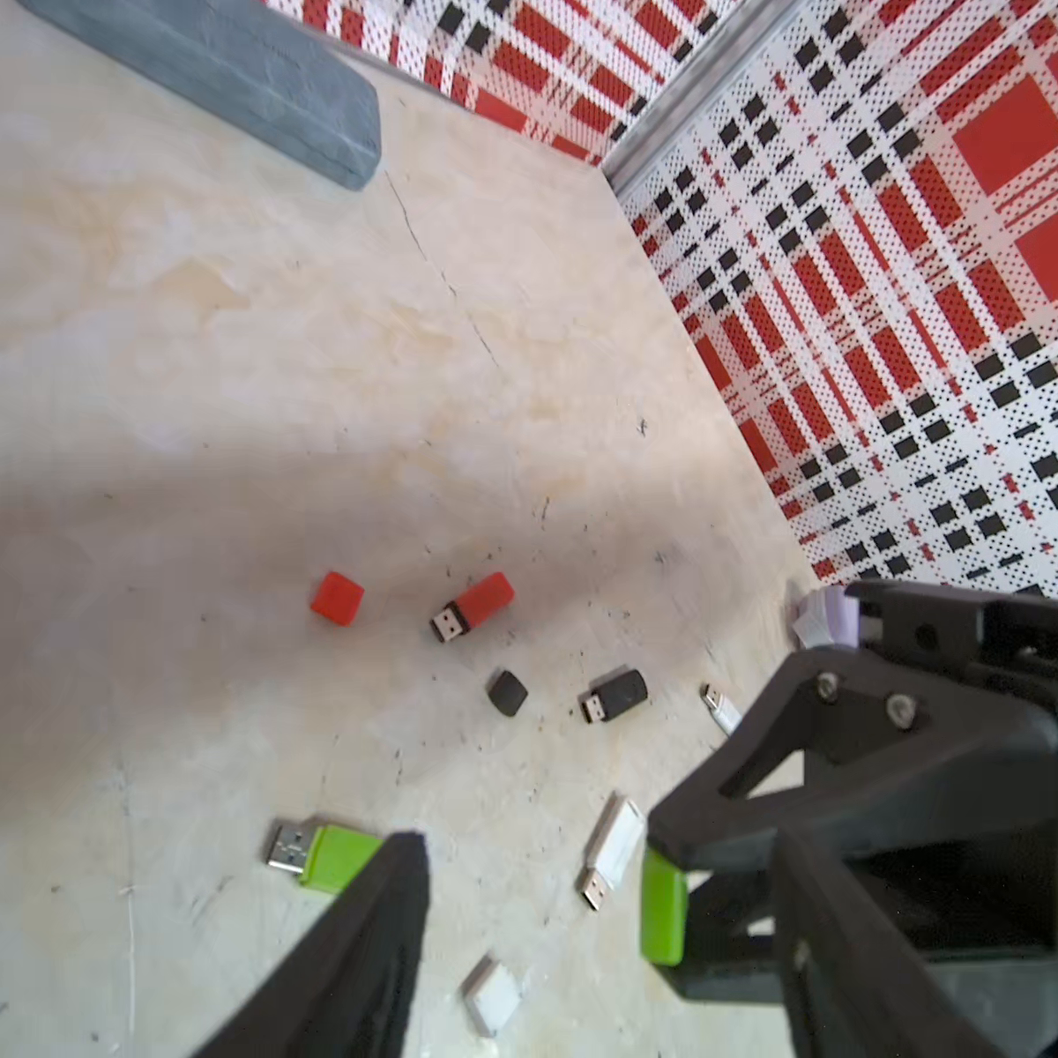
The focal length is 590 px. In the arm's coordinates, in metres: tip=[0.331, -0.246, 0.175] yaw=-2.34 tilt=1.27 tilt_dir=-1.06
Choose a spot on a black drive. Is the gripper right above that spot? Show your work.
Black drive: at (616, 695)
Going straight down, the gripper lands at: (246, 953)
Error right in the image ≈ 0.159 m
Error up in the image ≈ 0.128 m
Image right, in the arm's axes = (cos(yaw), sin(yaw)) = (cos(-2.34), sin(-2.34)) = (-0.696, -0.718)
Image up, in the arm's axes = (-sin(yaw), cos(yaw)) = (0.718, -0.696)
Move = error right · image right + error up · image up = 0.159 · (-0.696, -0.718) + 0.128 · (0.718, -0.696) = (-0.019, -0.203) m
New position = tip + move = (0.331, -0.246) + (-0.019, -0.203) = (0.312, -0.449) m
Distance to move = √((-0.019)² + (-0.203)²) = 0.204 m
Lined up (within 0.02 m)? 0.204 ≥ 0.02, so no
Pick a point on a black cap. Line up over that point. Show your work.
Black cap: at (506, 693)
Going straight down, the gripper lands at: (246, 953)
Error right in the image ≈ 0.083 m
Error up in the image ≈ 0.105 m
Image right, in the arm's axes = (cos(yaw), sin(yaw)) = (cos(-2.34), sin(-2.34)) = (-0.696, -0.718)
Image up, in the arm's axes = (-sin(yaw), cos(yaw)) = (0.718, -0.696)
Move = error right · image right + error up · image up = 0.083 · (-0.696, -0.718) + 0.105 · (0.718, -0.696) = (0.018, -0.133) m
New position = tip + move = (0.331, -0.246) + (0.018, -0.133) = (0.349, -0.379) m
Distance to move = √(0.018² + (-0.133)²) = 0.134 m
Lined up before the move (within 0.02 m)? 0.134 ≥ 0.02, so no
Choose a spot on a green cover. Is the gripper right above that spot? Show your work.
Green cover: at (660, 906)
Going straight down, the gripper lands at: (246, 953)
Error right in the image ≈ 0.025 m
Error up in the image ≈ -0.002 m
Image right, in the arm's axes = (cos(yaw), sin(yaw)) = (cos(-2.34), sin(-2.34)) = (-0.696, -0.718)
Image up, in the arm's axes = (-sin(yaw), cos(yaw)) = (0.718, -0.696)
Move = error right · image right + error up · image up = 0.025 · (-0.696, -0.718) + (-0.002) · (0.718, -0.696) = (-0.019, -0.017) m
New position = tip + move = (0.331, -0.246) + (-0.019, -0.017) = (0.312, -0.263) m
Distance to move = √((-0.019)² + (-0.017)²) = 0.025 m
Lined up (within 0.02 m)? 0.025 ≥ 0.02, so no
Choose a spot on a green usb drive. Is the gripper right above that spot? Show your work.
Green usb drive: at (328, 852)
Going straight down, the gripper lands at: (246, 953)
Error right in the image ≈ 0.015 m
Error up in the image ≈ 0.029 m
Image right, in the arm's axes = (cos(yaw), sin(yaw)) = (cos(-2.34), sin(-2.34)) = (-0.696, -0.718)
Image up, in the arm's axes = (-sin(yaw), cos(yaw)) = (0.718, -0.696)
Move = error right · image right + error up · image up = 0.015 · (-0.696, -0.718) + 0.029 · (0.718, -0.696) = (0.010, -0.031) m
New position = tip + move = (0.331, -0.246) + (0.010, -0.031) = (0.341, -0.277) m
Distance to move = √(0.010² + (-0.031)²) = 0.033 m
Lined up (within 0.02 m)? 0.033 ≥ 0.02, so no
